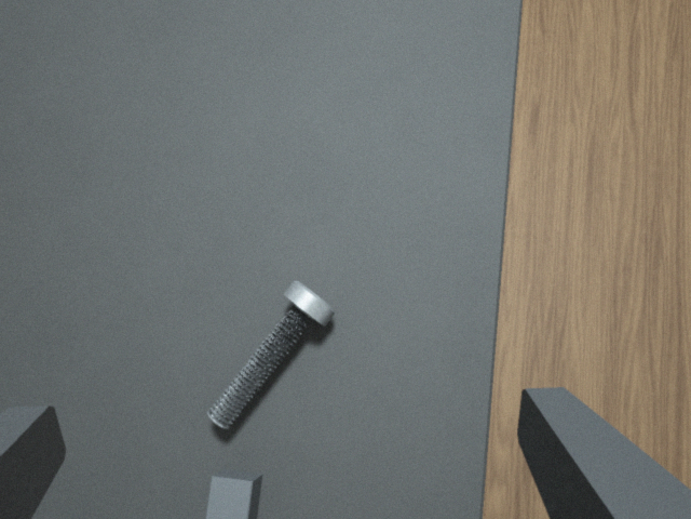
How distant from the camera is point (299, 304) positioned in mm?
290

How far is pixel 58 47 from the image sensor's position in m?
0.38

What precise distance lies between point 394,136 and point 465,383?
0.16 metres

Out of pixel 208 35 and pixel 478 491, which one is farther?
pixel 208 35

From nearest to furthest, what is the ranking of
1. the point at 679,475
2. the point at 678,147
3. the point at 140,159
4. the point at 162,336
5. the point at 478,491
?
the point at 478,491 → the point at 162,336 → the point at 140,159 → the point at 679,475 → the point at 678,147

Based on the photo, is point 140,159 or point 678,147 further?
point 678,147

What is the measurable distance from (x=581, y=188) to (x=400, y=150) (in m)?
0.92

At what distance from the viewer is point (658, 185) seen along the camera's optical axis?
1109mm

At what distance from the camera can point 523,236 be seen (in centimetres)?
111.2

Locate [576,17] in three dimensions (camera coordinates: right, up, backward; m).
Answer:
(0.533, 0.558, -1.212)

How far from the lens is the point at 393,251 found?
322 millimetres

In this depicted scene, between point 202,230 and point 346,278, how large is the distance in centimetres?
9.8

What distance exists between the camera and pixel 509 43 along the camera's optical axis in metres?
0.35

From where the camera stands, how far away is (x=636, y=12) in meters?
1.20

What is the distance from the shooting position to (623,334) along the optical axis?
1050 mm

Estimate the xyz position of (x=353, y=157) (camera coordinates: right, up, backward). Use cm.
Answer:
(0.5, 6.6, -33.8)

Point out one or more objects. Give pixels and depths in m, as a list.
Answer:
- cube (233,495): 0.278 m
- bolt (270,354): 0.294 m

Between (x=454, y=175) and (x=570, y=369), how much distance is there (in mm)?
854
